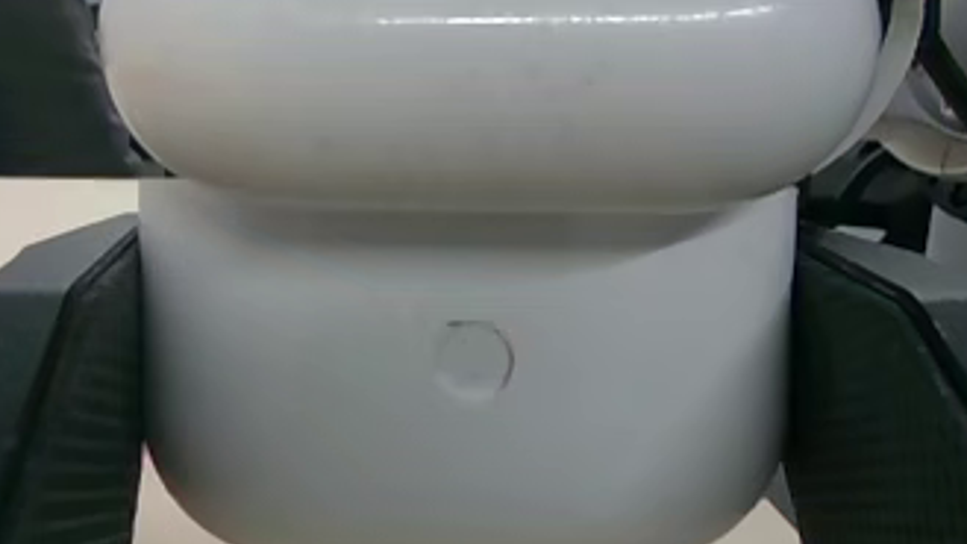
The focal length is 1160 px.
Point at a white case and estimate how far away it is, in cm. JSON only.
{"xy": [471, 245], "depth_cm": 8.3}
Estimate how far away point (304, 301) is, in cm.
8.5
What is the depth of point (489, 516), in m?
0.09
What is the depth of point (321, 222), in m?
0.09
